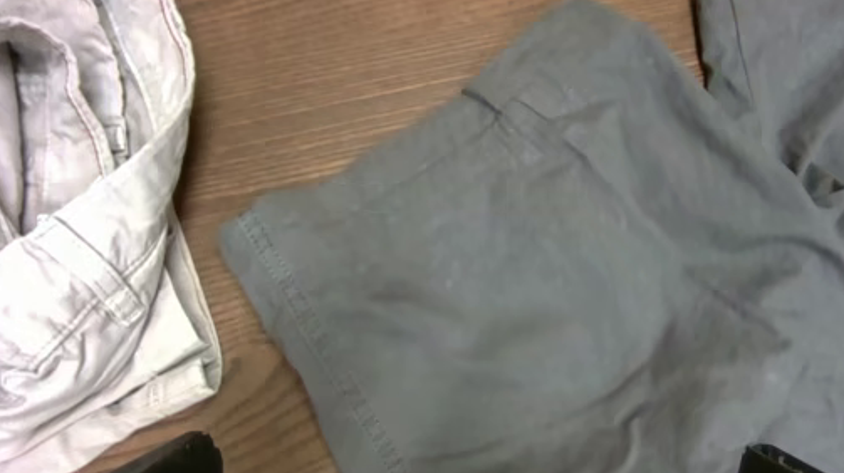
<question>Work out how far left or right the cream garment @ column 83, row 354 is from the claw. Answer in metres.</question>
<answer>left by 0.165 m</answer>
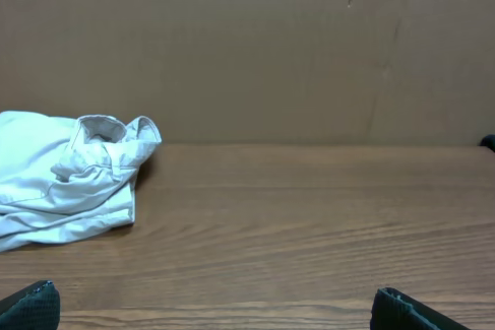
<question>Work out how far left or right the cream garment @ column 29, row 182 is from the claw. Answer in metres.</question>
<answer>left by 0.216 m</answer>
